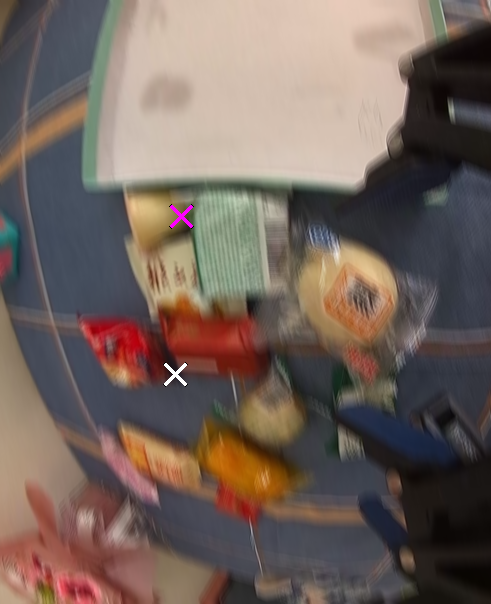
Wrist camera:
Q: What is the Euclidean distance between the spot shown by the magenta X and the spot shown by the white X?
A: I get 138 mm.
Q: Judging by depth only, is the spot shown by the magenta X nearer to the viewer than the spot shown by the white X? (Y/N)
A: Y.
